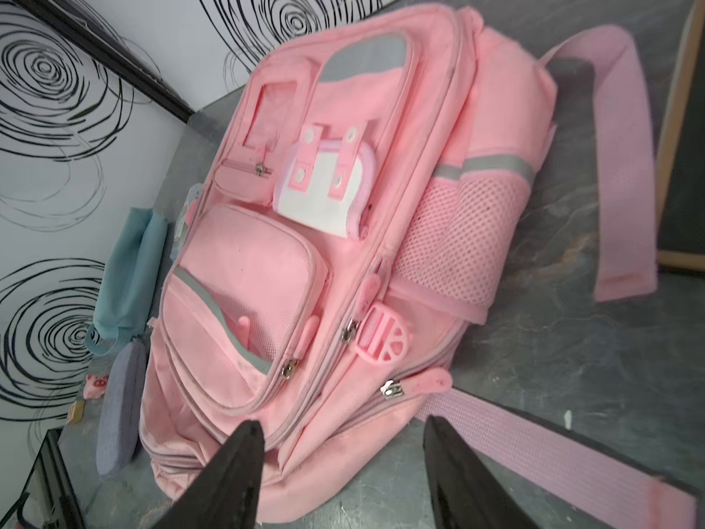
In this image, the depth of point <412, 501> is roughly 18.6 cm.
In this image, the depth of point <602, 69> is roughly 20.2 cm.
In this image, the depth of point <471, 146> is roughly 18.4 cm.
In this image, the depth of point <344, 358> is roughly 19.8 cm.
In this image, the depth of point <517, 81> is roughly 18.2 cm.
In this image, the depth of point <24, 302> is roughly 55.6 cm.
